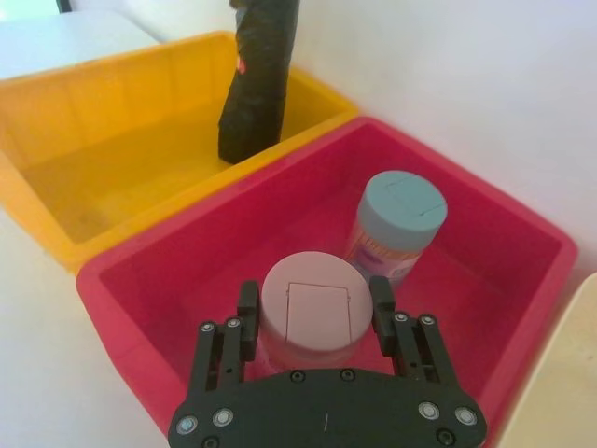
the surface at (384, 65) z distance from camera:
27.8 cm
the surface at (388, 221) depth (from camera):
20.0 cm
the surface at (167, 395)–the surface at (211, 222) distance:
9.8 cm
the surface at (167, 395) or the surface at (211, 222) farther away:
the surface at (211, 222)
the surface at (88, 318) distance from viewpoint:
22.8 cm
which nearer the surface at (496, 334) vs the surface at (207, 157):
the surface at (496, 334)
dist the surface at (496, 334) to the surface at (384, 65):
20.2 cm
